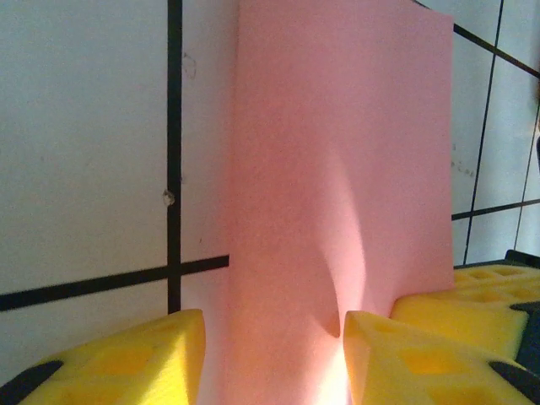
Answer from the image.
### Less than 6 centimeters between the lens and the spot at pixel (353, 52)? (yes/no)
No

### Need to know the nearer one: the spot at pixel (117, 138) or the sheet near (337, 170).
spot at pixel (117, 138)

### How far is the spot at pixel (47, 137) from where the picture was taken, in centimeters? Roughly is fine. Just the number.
7

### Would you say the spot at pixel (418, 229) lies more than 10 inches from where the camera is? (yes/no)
No

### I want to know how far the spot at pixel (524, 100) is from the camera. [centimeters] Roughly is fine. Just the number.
24

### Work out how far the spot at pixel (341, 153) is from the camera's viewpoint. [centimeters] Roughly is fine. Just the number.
11

